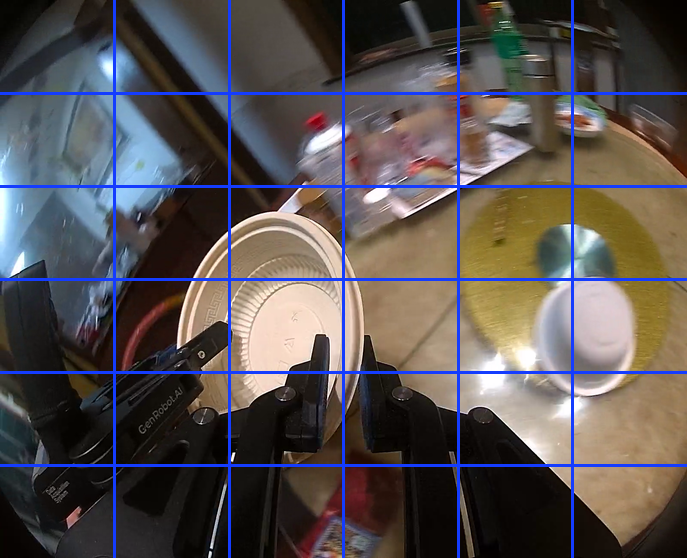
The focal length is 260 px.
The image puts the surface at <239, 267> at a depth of 17.4 centimeters.
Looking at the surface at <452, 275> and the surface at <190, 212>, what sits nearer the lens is the surface at <452, 275>.
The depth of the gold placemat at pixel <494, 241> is 30.8 centimeters.
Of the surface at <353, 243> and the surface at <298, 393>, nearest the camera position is the surface at <298, 393>.
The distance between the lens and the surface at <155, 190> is 106.4 centimeters.
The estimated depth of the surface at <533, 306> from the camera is 23.8 centimeters.
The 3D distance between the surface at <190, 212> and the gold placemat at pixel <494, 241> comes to 130.1 centimeters.
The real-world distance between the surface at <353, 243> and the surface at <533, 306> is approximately 31.2 centimeters.
